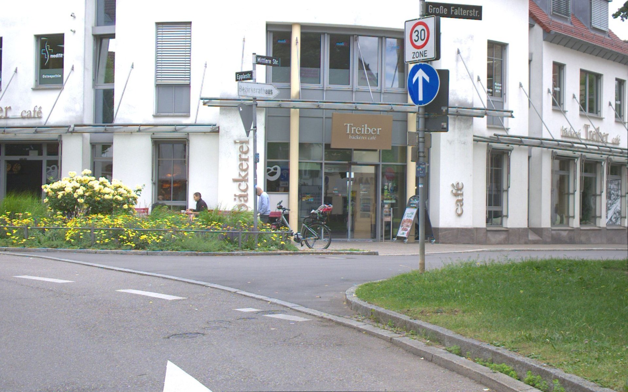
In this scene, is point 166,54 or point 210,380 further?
point 166,54

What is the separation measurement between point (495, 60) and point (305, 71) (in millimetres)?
6520

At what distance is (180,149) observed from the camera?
117ft

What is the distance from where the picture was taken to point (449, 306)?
11.5 metres

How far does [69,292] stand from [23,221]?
9149 mm

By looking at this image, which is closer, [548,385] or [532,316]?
[548,385]

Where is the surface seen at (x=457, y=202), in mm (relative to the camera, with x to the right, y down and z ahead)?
(4365, 295, 33623)

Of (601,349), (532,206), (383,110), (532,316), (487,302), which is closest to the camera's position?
(601,349)

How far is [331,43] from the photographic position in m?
32.7

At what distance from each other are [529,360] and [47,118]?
27.9 metres

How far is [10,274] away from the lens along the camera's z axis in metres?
17.8

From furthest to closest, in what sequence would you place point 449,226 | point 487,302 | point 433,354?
point 449,226
point 487,302
point 433,354

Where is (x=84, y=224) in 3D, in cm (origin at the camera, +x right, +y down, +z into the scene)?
(-475, 67, 2344)

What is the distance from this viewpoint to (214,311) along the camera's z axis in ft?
42.4

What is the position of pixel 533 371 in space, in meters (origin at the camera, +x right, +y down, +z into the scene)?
(1.53, 1.23, 7.75)

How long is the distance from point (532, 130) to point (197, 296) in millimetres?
23712

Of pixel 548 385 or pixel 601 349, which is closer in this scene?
pixel 548 385

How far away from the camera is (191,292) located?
15045 millimetres

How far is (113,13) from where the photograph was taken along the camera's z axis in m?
34.3

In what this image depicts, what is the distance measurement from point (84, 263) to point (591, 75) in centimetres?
2521

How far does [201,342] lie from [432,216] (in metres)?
22.9

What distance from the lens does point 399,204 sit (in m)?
33.0

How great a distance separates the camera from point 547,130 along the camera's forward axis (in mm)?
37651
